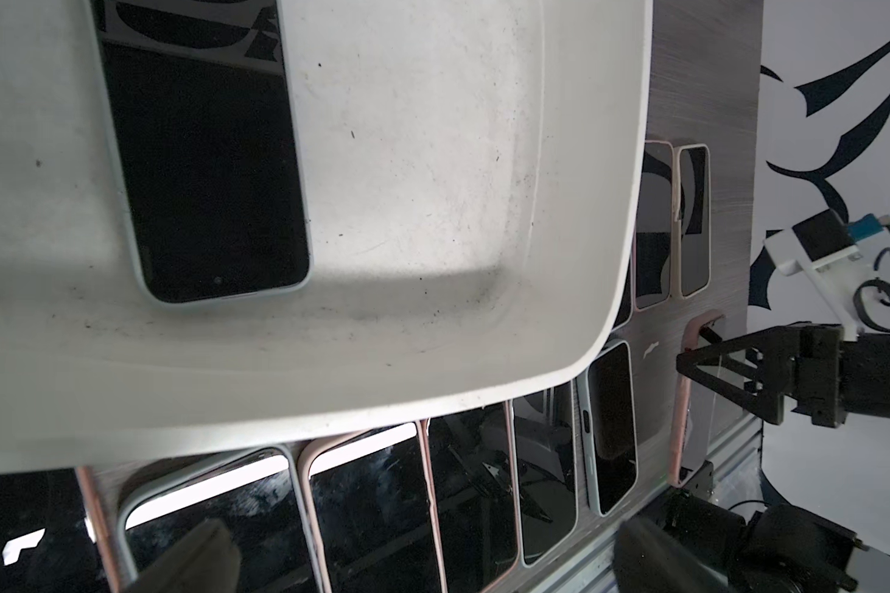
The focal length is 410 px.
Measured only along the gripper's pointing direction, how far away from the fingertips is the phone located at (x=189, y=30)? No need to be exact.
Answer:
I'd say 14 cm.
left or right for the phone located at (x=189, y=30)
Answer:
Pretty sure it's left.
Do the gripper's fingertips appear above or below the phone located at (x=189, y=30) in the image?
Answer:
In the image, the gripper's fingertips are below the phone located at (x=189, y=30).
